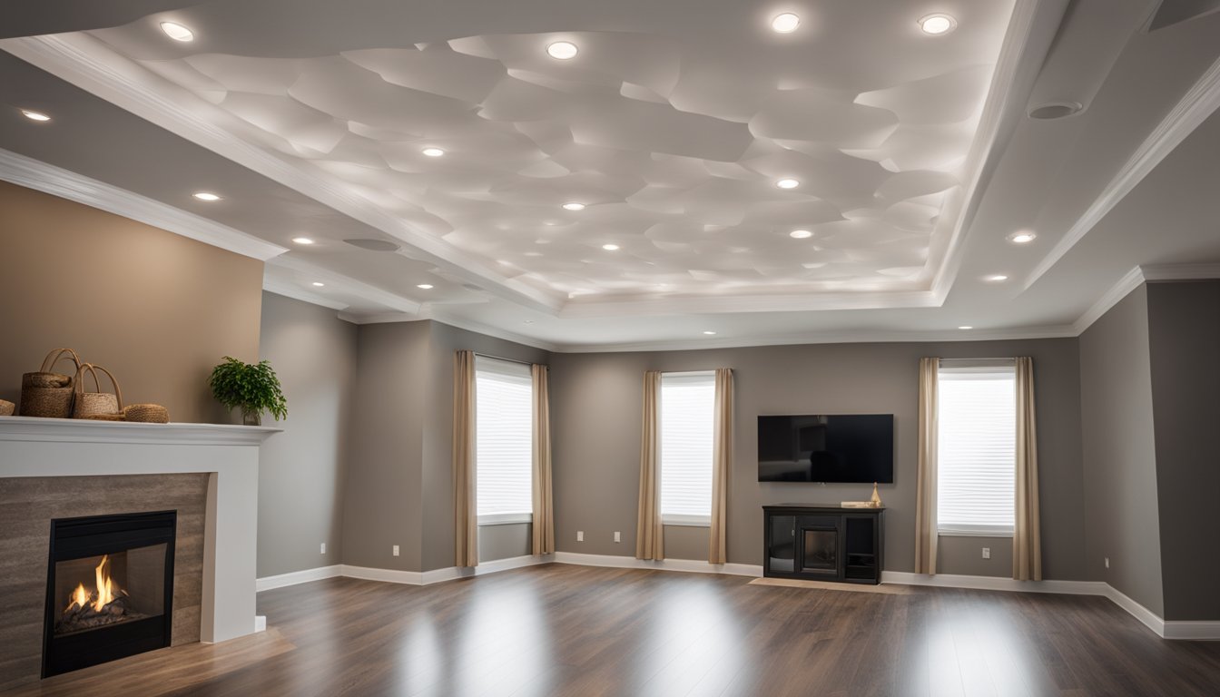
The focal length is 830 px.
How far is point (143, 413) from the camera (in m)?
4.789
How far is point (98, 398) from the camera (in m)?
4.516
